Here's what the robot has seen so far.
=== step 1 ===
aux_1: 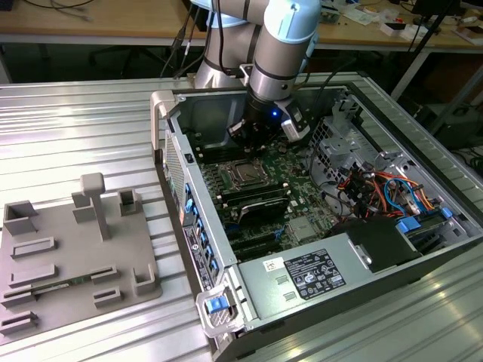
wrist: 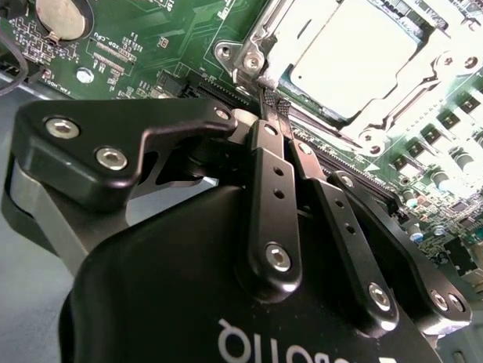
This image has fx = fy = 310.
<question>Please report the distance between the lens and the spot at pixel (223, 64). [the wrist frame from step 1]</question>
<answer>14.2 cm.</answer>
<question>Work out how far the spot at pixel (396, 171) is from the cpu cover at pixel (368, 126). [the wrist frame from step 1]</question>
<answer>4.1 cm.</answer>
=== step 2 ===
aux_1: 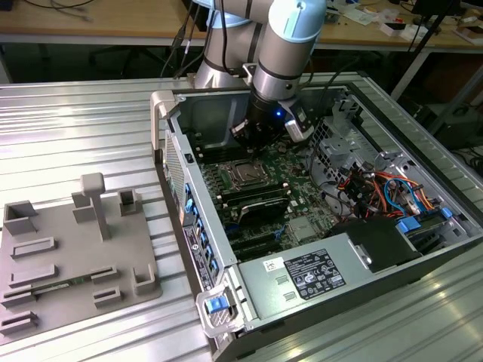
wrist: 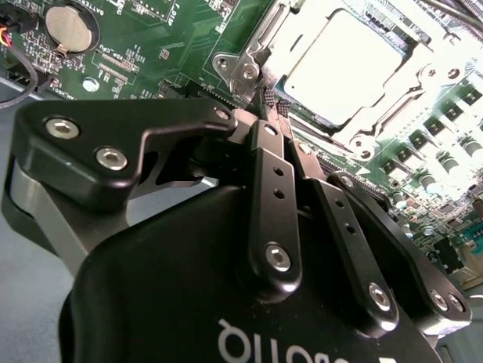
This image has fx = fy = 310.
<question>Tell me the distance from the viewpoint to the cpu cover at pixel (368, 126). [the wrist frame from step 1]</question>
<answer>15.3 cm.</answer>
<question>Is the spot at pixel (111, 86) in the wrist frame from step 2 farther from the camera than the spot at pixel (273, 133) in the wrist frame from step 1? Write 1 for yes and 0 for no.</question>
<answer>1</answer>
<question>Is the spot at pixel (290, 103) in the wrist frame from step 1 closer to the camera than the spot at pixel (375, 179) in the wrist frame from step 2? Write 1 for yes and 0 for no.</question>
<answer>1</answer>
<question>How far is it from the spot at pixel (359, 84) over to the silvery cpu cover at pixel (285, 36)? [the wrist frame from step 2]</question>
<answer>4.2 cm.</answer>
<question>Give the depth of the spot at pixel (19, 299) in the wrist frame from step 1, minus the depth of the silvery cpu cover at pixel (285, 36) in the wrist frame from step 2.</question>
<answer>11.1 cm.</answer>
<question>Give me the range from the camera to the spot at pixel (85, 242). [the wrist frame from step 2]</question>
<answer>6.9 cm.</answer>
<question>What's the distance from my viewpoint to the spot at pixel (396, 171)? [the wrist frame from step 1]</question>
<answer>17.7 cm.</answer>
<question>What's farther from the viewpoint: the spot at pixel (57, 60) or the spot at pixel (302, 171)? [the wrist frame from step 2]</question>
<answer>The spot at pixel (57, 60).</answer>
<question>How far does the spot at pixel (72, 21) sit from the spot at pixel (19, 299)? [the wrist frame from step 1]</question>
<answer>22.4 cm.</answer>
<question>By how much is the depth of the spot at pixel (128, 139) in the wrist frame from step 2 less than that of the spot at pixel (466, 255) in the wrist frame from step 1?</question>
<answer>11.4 cm.</answer>
